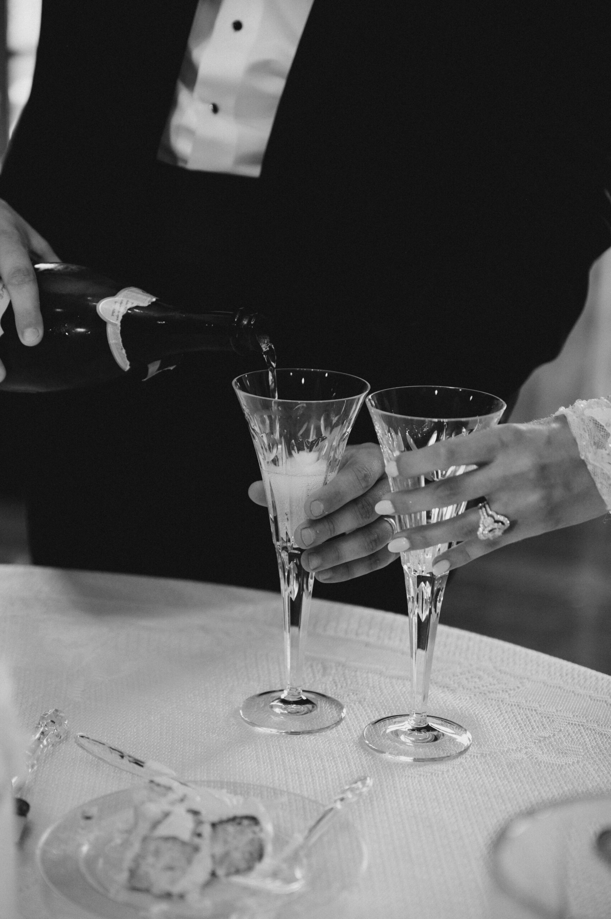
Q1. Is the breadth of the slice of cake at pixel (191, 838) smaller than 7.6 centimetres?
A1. yes

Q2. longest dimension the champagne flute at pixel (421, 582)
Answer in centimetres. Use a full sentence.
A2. The estimate for the length of the champagne flute at pixel (421, 582) is 23.9 centimetres.

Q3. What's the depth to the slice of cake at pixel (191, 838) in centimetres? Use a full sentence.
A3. From the viewpoint of this photo, the slice of cake at pixel (191, 838) is 75.2 centimetres away.

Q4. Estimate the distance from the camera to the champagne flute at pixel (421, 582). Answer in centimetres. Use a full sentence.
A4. The champagne flute at pixel (421, 582) appears at a camera distance of 96.1 centimetres.

